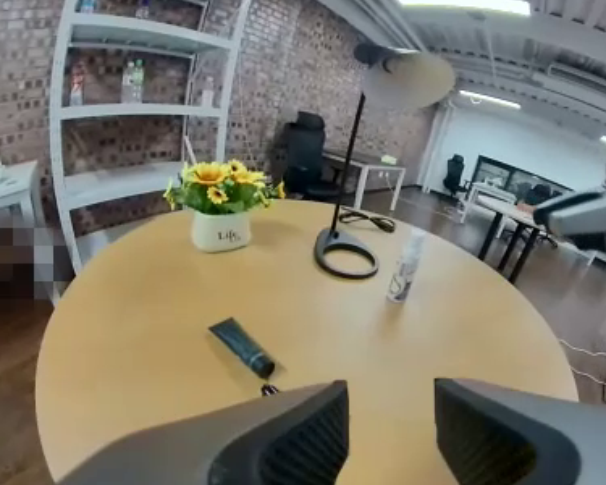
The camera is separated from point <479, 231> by 3.27 m.
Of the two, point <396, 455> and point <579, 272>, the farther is point <579, 272>.
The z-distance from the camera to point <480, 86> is 3.62 m.
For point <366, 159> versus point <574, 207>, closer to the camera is point <574, 207>.
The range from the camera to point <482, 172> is 4.21 m.
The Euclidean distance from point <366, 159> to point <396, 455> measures 3.16 m.
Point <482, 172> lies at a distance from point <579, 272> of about 2.92 m.
